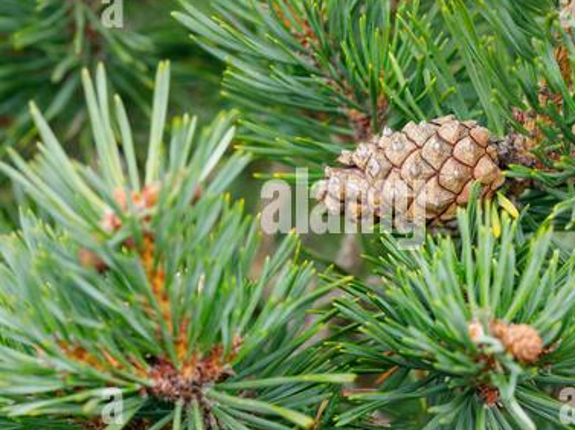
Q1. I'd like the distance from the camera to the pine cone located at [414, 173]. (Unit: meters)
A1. 0.37 m

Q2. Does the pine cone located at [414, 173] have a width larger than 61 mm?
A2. no

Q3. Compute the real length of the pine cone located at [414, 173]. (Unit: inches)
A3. 2 in

